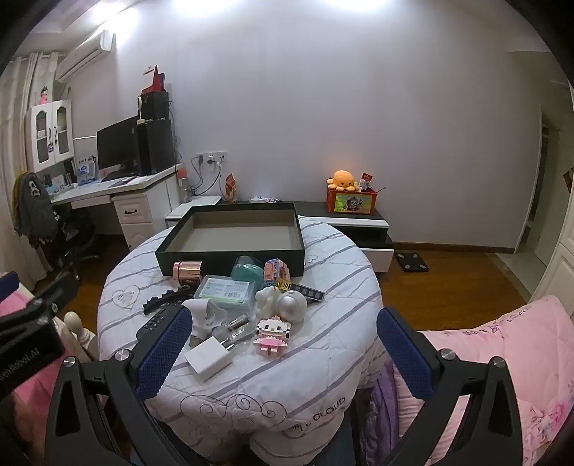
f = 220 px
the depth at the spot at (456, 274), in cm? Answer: 147.1 centimeters
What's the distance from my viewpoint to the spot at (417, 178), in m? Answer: 1.493 meters
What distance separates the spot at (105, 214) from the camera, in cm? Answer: 176.5 centimeters
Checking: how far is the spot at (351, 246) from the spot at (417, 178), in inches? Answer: 57.9 inches
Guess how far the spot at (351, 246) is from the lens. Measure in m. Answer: 0.492 meters
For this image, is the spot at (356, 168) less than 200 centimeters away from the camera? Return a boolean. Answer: true
